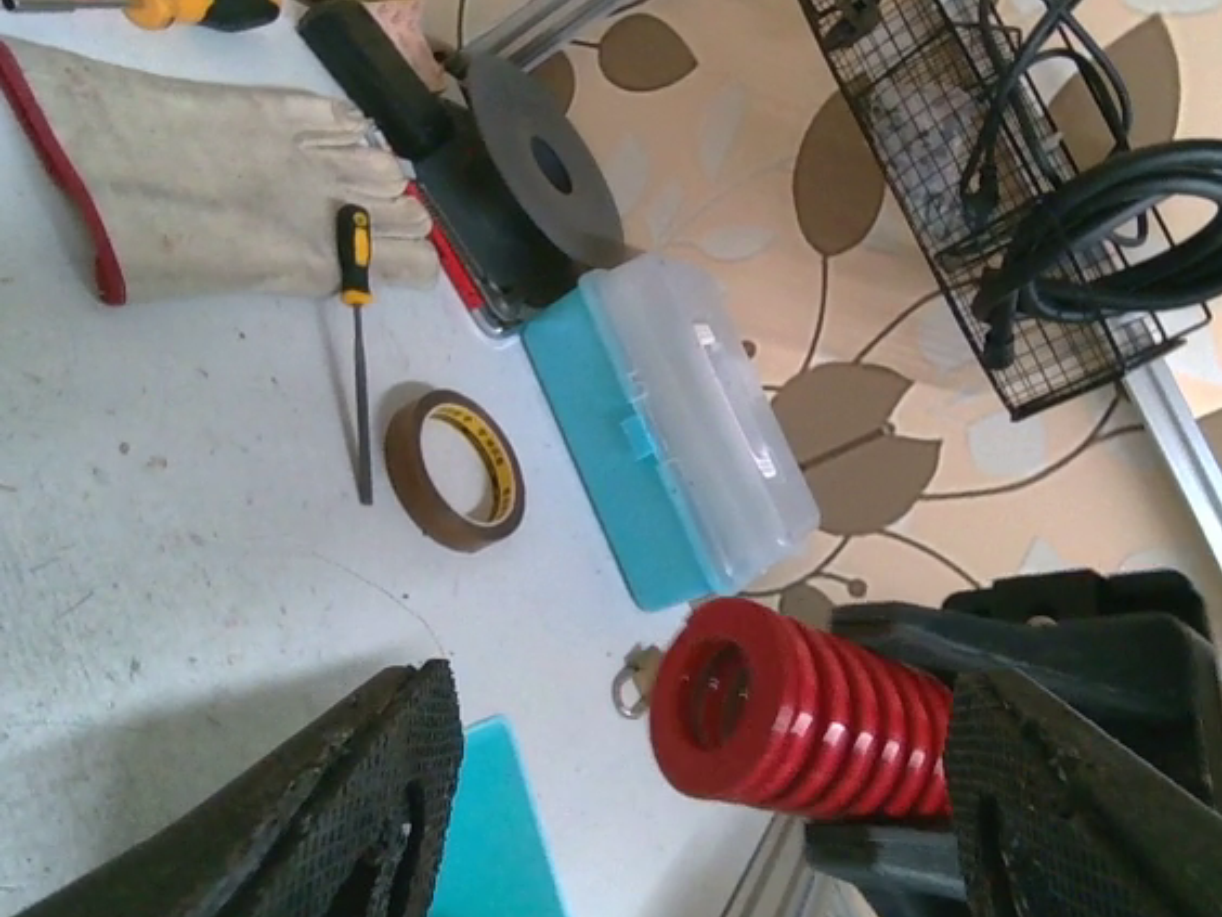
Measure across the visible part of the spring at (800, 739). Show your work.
Physical size: about 2.7 cm
Edges: (788, 812), (819, 632)
Size in the image = sqrt((819 - 788)^2 + (812 - 632)^2) = 183 px
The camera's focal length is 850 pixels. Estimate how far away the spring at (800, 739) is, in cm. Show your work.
Distance = focal length * physical size / size in the image = 850 * 2.7 / 183 = 12.5 cm
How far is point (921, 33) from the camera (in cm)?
58.5
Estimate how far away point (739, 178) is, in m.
0.73
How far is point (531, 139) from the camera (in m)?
0.69
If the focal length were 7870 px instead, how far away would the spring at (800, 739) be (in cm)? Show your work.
Distance = focal length * physical size / size in the image = 7870 * 2.7 / 183 = 116.1 cm
